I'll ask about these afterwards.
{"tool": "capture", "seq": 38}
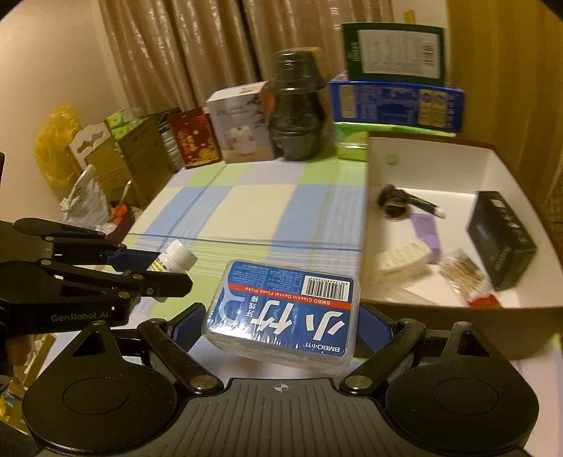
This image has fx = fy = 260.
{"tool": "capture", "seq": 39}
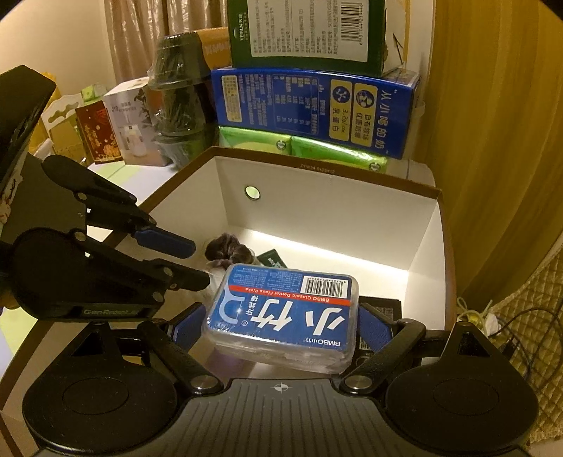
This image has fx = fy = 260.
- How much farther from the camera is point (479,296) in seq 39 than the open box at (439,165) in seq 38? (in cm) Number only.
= 24.3
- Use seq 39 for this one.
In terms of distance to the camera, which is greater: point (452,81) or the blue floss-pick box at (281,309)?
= point (452,81)
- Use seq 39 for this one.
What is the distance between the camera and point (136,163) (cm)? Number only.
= 51.1
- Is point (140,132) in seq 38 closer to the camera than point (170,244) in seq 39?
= No
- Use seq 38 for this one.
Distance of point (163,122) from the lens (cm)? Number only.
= 138.0
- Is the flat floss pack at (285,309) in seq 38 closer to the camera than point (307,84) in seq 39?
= Yes
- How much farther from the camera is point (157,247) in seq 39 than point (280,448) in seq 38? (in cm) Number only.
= 15.3
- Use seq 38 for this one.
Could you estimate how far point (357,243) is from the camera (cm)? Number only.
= 39.4
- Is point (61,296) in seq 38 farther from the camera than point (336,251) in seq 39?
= No
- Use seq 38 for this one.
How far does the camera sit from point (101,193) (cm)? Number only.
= 102.9
